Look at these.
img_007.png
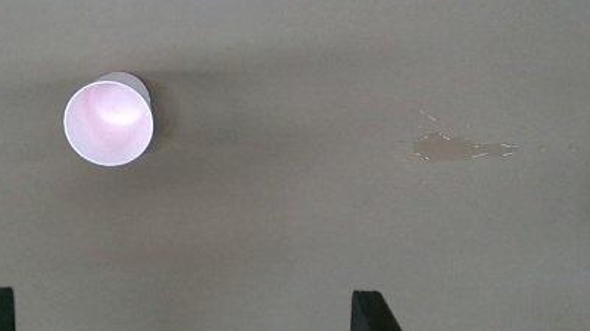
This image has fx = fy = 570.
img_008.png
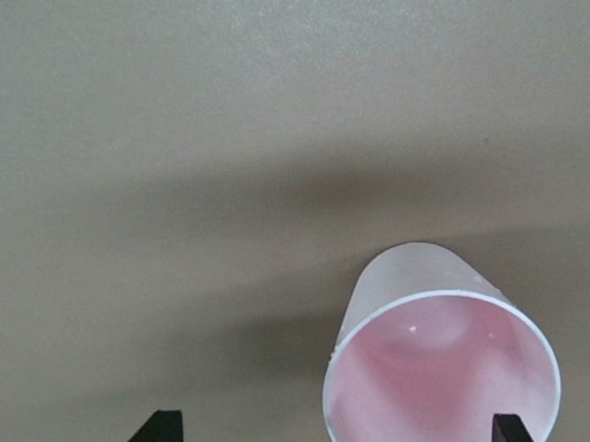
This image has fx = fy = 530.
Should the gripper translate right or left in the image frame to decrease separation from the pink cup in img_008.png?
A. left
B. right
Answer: B
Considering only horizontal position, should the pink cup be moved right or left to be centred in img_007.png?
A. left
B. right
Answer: B
